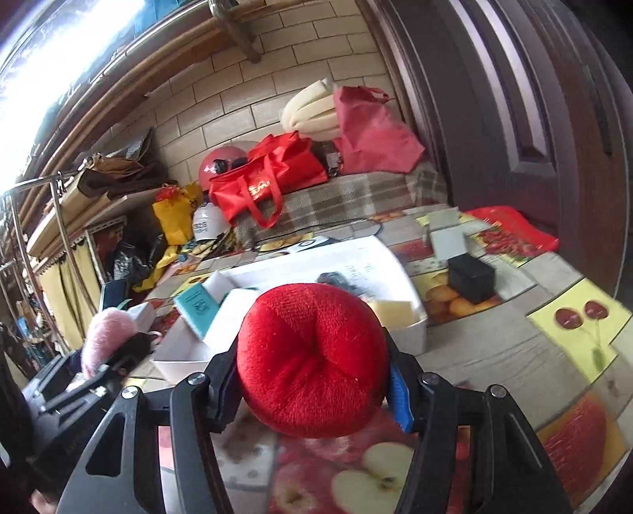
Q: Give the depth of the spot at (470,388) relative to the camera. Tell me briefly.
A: Around 14.8 cm.
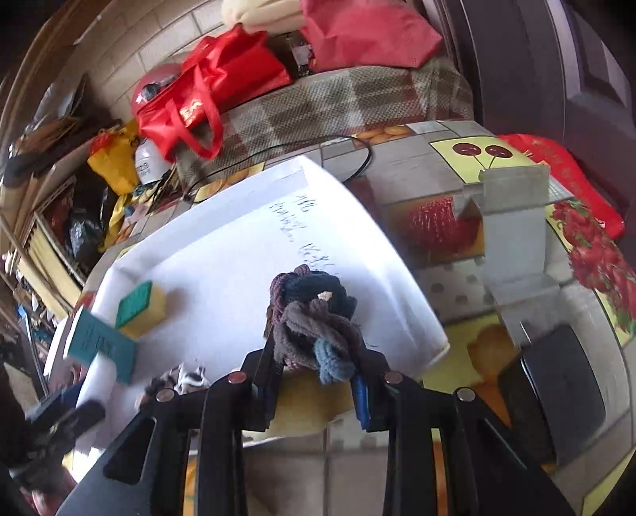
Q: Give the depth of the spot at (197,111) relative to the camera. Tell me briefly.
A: Around 41.1 cm.
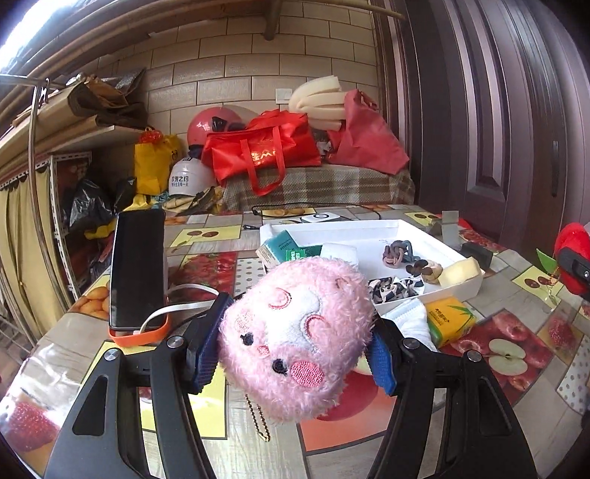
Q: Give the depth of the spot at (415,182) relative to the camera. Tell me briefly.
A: Around 86.9 cm.
